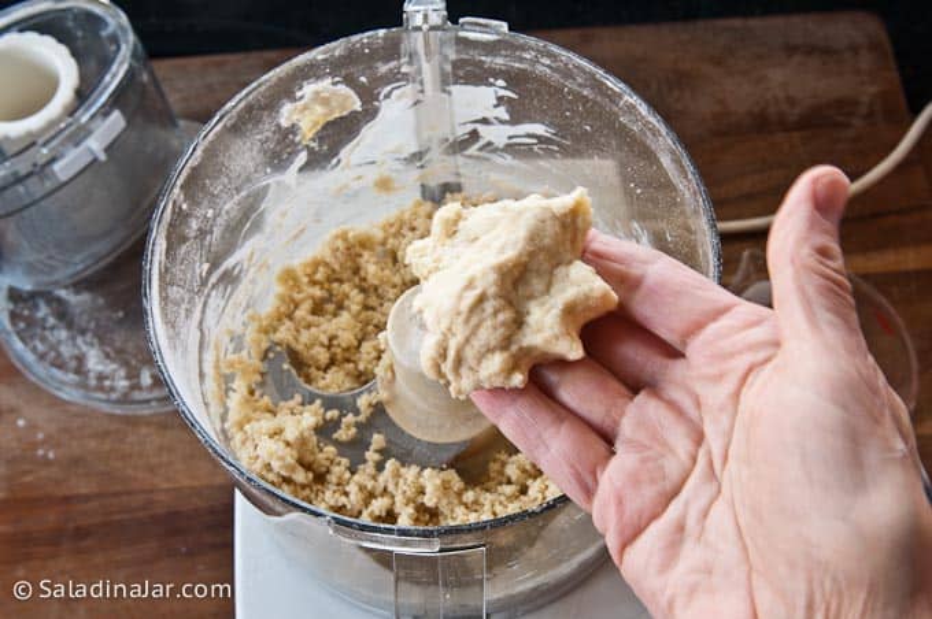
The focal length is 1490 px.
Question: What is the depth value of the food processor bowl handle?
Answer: ~21.1 in.

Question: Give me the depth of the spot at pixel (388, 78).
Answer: ~24.9 in.

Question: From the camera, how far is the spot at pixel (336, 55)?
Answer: ~24.1 in.

